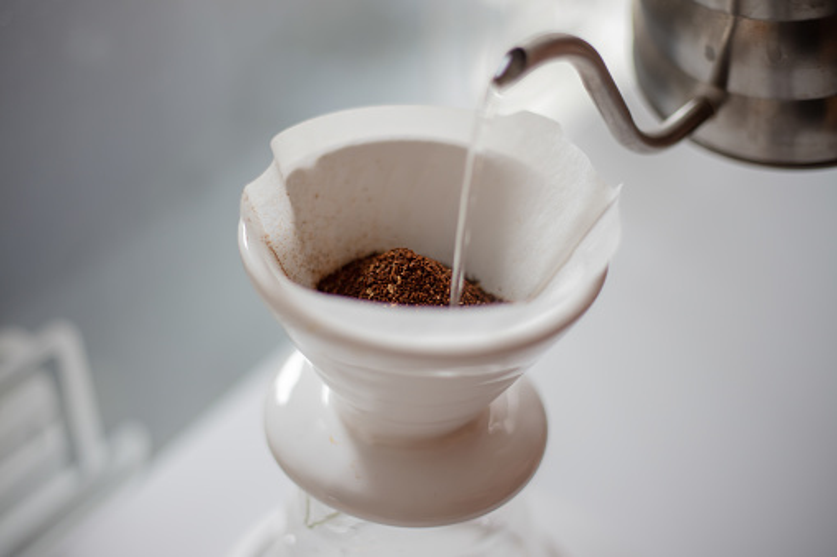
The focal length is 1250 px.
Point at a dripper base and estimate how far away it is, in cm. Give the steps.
Position in the image: (403, 467)
Endpoints: (268, 441), (535, 470)
Span in the image = √((535 − 268)² + (470 − 441)²) = 269 px
True span ≈ 8.6 cm
Depth = focal length × true span / span in the image = 1250 × 8.6 / 269 = 40.0 cm
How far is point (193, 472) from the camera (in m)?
0.554
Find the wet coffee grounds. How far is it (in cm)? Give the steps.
Position in the image: (400, 281)
Endpoints: (321, 280), (500, 299)
Span in the image = √((500 − 321)² + (299 − 280)²) = 180 px
True span ≈ 5.8 cm
Depth = focal length × true span / span in the image = 1250 × 5.8 / 180 = 40.3 cm
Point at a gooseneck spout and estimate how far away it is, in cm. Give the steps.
Position in the image: (602, 91)
Endpoints: (513, 48), (691, 132)
Span in the image = √((691 − 513)² + (132 − 48)²) = 197 px
True span ≈ 6.8 cm
Depth = focal length × true span / span in the image = 1250 × 6.8 / 197 = 43.1 cm
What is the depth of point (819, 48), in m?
0.469
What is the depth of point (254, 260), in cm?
36.6
